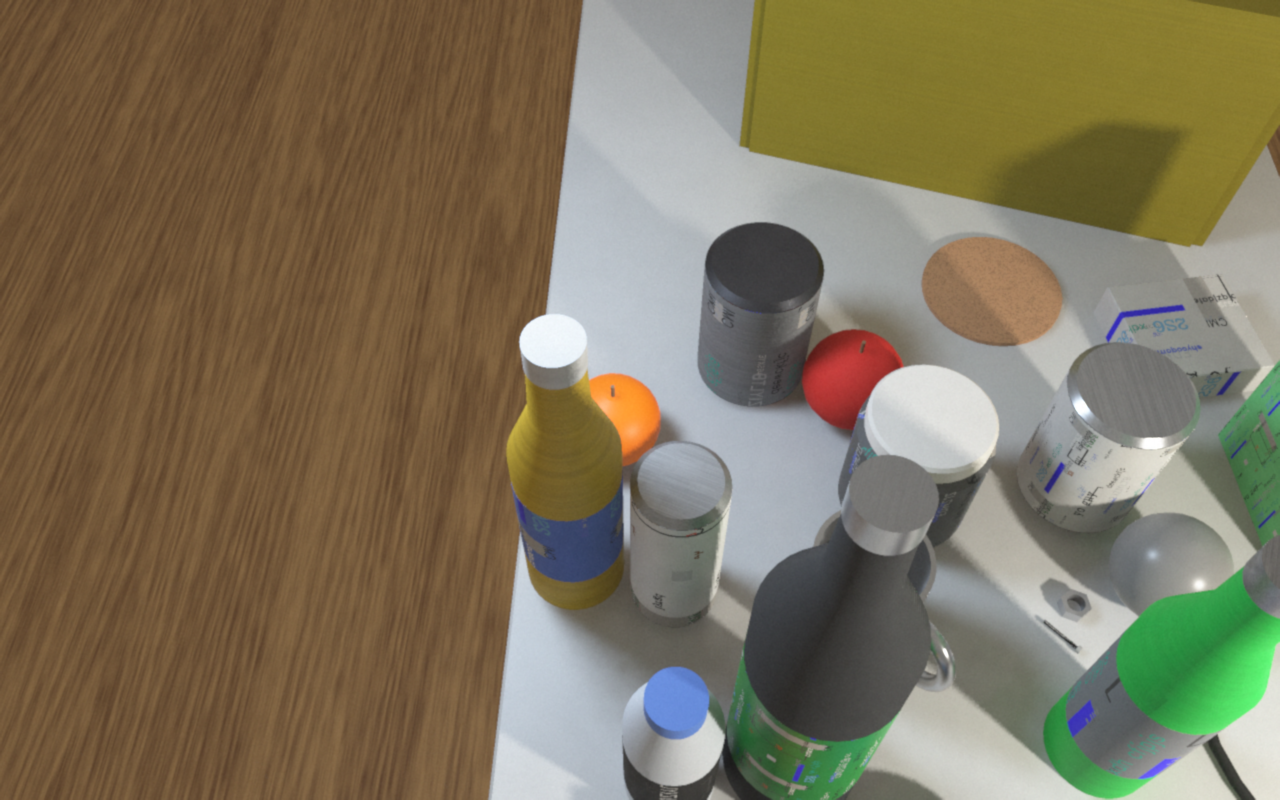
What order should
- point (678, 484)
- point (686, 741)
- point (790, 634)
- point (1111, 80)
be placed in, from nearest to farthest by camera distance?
point (790, 634)
point (686, 741)
point (678, 484)
point (1111, 80)

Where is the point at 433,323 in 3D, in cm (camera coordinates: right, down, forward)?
(-33.1, -12.3, 176.2)

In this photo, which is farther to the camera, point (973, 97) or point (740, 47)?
point (740, 47)

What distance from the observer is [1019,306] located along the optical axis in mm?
796

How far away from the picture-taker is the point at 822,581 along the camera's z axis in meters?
0.419

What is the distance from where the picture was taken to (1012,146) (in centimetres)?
80.8

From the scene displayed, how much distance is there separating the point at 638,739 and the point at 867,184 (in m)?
0.514

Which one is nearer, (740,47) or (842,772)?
(842,772)

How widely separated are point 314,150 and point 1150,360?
1.664 metres

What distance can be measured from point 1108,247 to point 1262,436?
0.204 meters

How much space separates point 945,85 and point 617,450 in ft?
1.328

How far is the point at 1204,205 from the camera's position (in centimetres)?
79.9

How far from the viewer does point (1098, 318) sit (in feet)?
2.595

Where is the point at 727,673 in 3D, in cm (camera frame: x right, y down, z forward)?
(5.1, 16.1, 64.5)

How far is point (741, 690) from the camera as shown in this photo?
51.1 cm

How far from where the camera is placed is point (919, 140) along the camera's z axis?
829 mm

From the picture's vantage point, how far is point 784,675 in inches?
17.58
